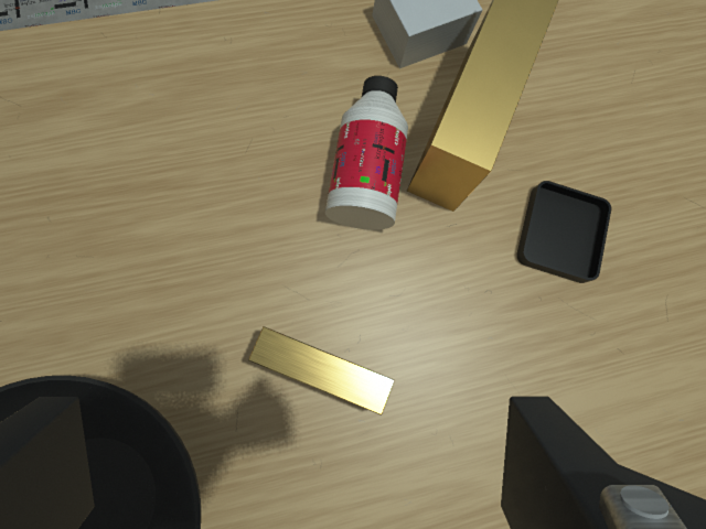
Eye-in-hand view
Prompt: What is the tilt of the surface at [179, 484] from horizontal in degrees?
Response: 51

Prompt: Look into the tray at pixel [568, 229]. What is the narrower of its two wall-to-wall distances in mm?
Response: 64

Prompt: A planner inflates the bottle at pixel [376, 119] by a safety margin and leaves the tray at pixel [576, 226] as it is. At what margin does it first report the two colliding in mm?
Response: 116

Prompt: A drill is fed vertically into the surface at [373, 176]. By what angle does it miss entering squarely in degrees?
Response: 8

